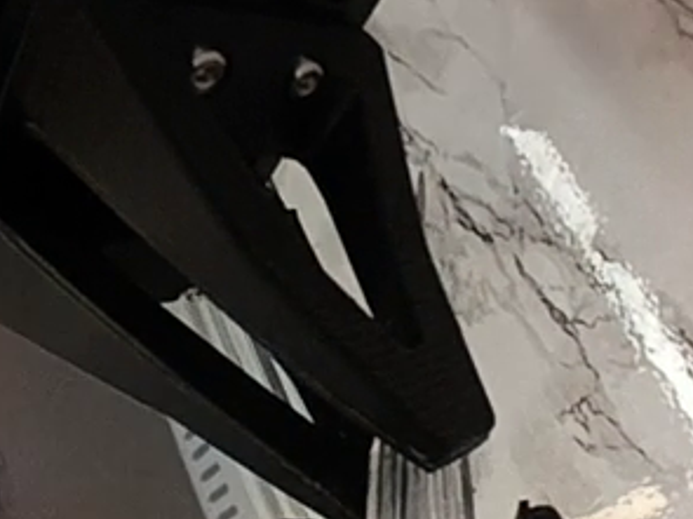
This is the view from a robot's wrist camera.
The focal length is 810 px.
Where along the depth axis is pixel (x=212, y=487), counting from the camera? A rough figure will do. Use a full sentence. The image puts pixel (x=212, y=487) at a depth of 0.37 m.
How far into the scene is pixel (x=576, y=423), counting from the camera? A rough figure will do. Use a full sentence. Relative to the camera, pixel (x=576, y=423) sits at a depth of 0.24 m.
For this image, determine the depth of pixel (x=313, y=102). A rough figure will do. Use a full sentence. Pixel (x=313, y=102) has a depth from the camera of 0.13 m.
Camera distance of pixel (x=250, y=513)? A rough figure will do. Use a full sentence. In camera coordinates, pixel (x=250, y=513) has a depth of 0.35 m.
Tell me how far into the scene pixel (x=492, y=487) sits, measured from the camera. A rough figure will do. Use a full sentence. From the lens, pixel (x=492, y=487) is about 0.26 m away.
